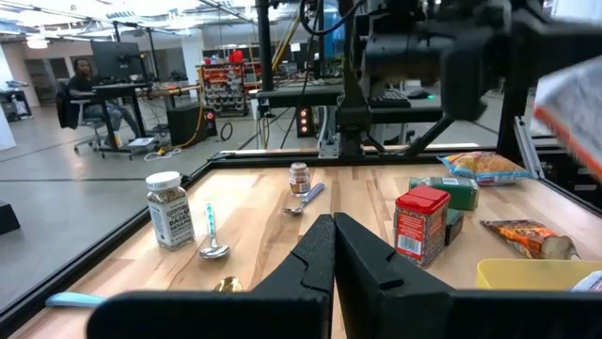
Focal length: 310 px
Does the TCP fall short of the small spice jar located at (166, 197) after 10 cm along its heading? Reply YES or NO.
YES

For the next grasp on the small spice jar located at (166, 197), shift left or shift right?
The answer is left.

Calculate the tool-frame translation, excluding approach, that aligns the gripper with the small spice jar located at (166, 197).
Go 20.4 cm left and 12.2 cm down.

